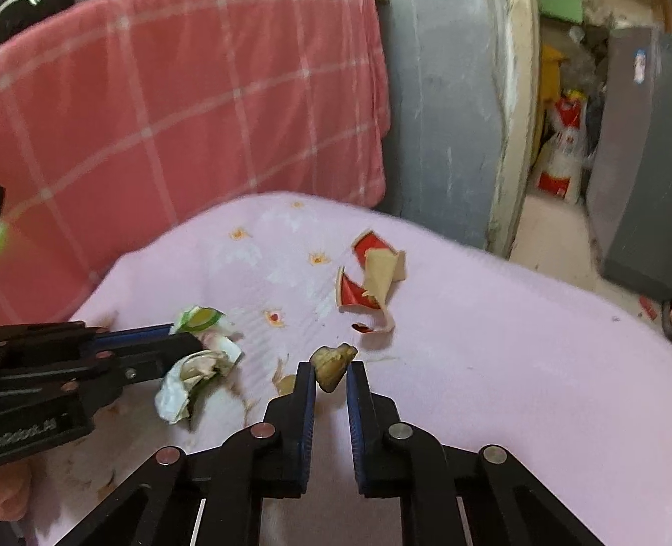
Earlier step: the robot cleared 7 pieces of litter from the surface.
The small brown scrap seen at (331, 361) — depth? Roughly is fine. Spell it out. Twelve centimetres.
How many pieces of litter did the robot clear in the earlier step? It cleared 7 pieces of litter.
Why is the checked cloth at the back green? It isn't green; it's pinkish-red with pale lines.
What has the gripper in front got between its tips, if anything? A small brownish scrap
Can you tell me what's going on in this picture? Black robotic grippers are working over a pale pink surface scattered with bits of litter, with a checked cloth and a doorway behind.
